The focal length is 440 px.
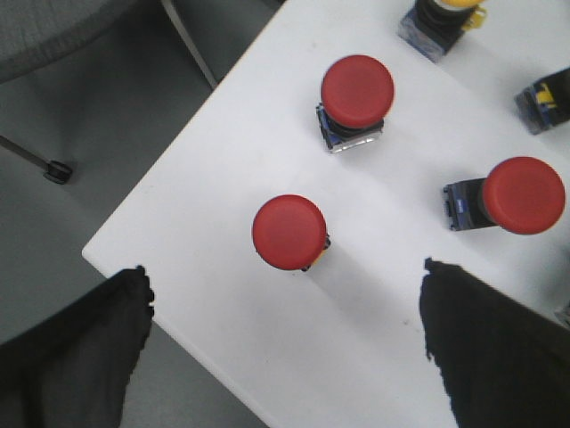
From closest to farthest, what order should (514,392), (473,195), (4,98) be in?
(514,392)
(473,195)
(4,98)

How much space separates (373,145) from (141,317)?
221mm

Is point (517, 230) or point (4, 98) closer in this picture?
point (517, 230)

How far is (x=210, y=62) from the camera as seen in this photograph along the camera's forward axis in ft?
3.59

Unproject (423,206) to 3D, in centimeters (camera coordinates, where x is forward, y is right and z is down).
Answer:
(28.9, 9.1, 0.8)

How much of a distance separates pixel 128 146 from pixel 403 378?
95.5 cm

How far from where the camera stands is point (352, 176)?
295 millimetres

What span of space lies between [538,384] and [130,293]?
82 mm

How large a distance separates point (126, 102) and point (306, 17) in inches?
35.20

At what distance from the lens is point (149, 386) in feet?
3.34

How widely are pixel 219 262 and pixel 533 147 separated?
221 millimetres

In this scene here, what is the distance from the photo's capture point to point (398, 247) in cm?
28.8

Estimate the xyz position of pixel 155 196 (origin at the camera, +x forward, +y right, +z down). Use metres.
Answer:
(0.301, -0.090, 0.002)

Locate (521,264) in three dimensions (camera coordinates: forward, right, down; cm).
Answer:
(28.1, 15.0, 4.5)

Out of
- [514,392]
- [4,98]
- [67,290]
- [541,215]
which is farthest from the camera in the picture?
[4,98]

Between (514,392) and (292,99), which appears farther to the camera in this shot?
(292,99)

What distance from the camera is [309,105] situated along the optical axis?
0.30 m

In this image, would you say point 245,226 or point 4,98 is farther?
point 4,98

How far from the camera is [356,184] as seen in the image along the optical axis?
29.4cm

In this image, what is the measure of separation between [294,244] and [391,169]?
0.11 meters

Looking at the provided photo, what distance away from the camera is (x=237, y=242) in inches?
11.60

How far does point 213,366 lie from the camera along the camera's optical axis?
287mm

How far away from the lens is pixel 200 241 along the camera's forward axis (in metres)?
0.30
